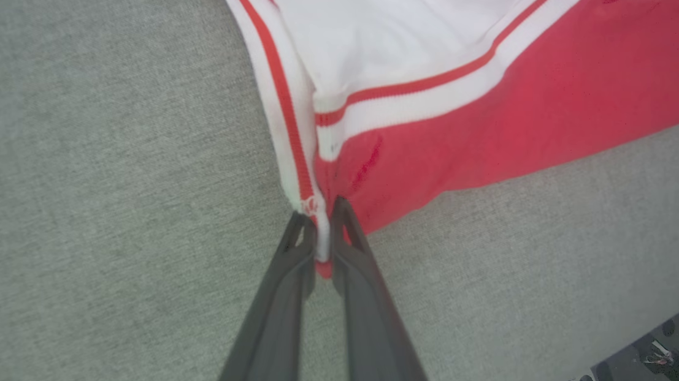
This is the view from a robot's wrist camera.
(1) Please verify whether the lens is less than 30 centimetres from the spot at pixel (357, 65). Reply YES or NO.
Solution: YES
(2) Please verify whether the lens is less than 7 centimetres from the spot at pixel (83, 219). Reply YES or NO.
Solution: NO
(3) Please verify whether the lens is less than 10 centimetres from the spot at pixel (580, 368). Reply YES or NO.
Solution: NO
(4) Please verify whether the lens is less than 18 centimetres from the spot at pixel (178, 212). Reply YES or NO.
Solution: YES
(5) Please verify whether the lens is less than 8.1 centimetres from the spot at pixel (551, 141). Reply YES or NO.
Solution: NO
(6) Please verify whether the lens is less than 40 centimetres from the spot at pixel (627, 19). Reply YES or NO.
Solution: YES
